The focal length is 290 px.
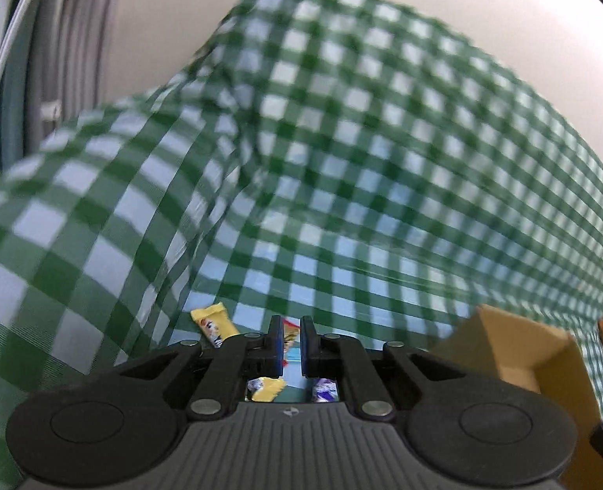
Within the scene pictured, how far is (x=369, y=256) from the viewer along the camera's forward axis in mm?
476

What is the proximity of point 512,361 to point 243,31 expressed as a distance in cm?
65.1

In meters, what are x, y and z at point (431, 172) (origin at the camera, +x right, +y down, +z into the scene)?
(0.217, -0.123, 0.442)

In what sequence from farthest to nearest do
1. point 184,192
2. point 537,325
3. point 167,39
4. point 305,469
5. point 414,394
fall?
1. point 167,39
2. point 537,325
3. point 184,192
4. point 414,394
5. point 305,469

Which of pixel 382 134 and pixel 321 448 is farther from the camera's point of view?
pixel 382 134

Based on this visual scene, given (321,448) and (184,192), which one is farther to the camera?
(184,192)

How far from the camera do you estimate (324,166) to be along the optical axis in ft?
1.457

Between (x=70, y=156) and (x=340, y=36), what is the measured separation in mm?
398

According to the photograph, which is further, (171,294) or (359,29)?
(359,29)

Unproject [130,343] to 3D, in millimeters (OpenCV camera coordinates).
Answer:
(-132, 75, 187)

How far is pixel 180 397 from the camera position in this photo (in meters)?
0.068

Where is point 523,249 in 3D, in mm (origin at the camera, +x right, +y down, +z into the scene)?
(479, 6, 492)

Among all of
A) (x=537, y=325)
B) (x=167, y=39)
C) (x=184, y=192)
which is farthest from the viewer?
(x=167, y=39)

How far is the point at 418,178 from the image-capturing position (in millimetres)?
447

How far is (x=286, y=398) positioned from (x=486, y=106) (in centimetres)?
53.6

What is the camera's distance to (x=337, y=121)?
1.362 feet

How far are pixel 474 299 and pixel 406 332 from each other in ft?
0.690

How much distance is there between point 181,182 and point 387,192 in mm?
324

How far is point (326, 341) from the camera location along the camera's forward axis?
3.96 inches

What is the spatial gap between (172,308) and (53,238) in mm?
162

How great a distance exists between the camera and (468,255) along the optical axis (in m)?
0.503

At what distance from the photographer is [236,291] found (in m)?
0.352

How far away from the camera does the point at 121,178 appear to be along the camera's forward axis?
0.203 m
